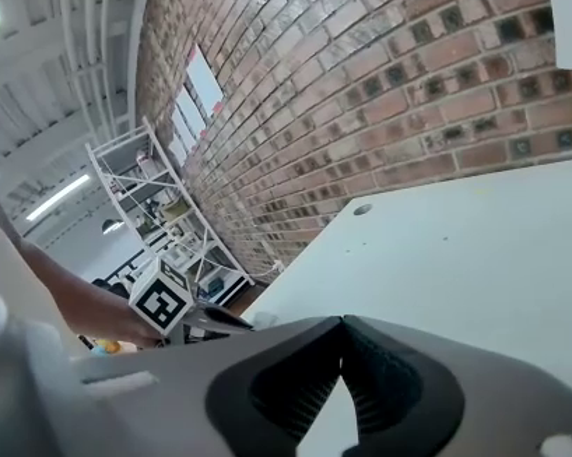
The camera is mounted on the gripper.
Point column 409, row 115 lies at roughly 39 centimeters from the camera.
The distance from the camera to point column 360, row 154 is 56 centimeters.
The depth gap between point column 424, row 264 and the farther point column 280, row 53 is 27 centimeters.
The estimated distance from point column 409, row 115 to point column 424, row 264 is 36 centimeters.
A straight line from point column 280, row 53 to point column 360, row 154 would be 41 centimeters long.
